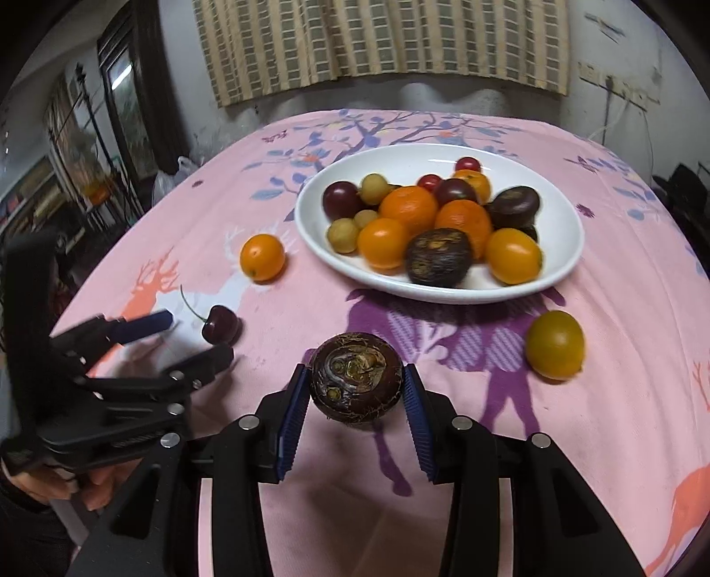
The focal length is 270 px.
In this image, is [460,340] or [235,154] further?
[235,154]

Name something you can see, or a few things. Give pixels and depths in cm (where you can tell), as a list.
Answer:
- greenish-yellow fruit (555, 345): 11.5 cm
- dark brown water chestnut (356, 381)
- cherry (218, 325): 17.0 cm

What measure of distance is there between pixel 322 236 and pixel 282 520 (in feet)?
0.649

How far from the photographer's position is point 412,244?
159 mm

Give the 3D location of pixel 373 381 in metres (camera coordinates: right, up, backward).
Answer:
(0.007, -0.032, -0.107)

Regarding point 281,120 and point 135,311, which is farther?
point 281,120

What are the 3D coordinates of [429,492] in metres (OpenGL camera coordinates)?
(0.035, -0.091, -0.106)

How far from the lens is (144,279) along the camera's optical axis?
24.2cm

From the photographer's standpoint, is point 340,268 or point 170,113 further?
point 170,113

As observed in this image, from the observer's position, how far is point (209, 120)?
1078mm

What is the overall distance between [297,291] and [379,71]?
87.2 cm

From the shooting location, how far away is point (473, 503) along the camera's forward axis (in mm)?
46

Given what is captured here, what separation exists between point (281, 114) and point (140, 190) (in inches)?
46.38

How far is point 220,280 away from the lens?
0.229 meters

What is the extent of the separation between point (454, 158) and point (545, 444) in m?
0.319

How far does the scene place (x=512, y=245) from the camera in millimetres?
148

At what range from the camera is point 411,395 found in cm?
10.2

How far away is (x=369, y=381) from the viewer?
10.6 centimetres
